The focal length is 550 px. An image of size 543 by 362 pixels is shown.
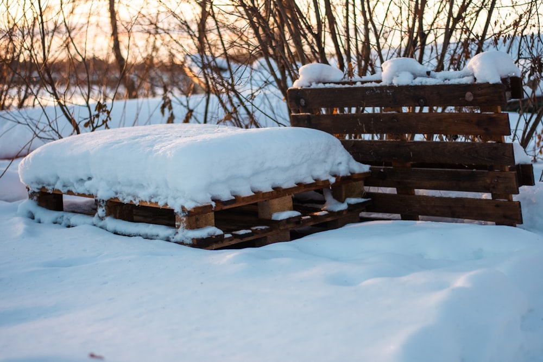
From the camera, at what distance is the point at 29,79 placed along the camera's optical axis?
696 cm

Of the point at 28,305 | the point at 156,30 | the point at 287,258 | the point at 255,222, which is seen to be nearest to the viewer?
the point at 28,305

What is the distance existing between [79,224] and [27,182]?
32.2 inches

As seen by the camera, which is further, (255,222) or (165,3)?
(165,3)

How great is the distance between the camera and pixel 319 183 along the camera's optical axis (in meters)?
4.39

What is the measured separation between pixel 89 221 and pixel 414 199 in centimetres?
273

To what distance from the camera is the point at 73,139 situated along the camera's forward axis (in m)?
4.68

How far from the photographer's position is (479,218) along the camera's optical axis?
4.38 m

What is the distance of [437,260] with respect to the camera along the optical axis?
3.35 m

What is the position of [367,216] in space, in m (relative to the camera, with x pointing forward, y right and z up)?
(5.38, 0.95, -0.35)

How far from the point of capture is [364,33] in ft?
17.9

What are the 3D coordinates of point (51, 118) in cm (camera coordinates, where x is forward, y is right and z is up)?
(923, -372, 106)

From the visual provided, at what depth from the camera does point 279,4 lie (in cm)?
524

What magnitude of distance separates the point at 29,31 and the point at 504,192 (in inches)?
203

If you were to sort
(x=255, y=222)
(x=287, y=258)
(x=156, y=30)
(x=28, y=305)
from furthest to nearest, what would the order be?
1. (x=156, y=30)
2. (x=255, y=222)
3. (x=287, y=258)
4. (x=28, y=305)

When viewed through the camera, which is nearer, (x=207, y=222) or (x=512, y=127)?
(x=207, y=222)

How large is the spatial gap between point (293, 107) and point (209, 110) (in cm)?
482

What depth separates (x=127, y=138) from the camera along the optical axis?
4.32 m

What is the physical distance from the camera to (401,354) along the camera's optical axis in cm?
199

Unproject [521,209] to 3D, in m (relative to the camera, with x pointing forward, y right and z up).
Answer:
(4.55, 2.09, -0.24)

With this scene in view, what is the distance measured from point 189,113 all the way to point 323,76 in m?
3.14

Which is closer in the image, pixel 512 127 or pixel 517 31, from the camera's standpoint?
pixel 517 31

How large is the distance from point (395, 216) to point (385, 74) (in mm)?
1483
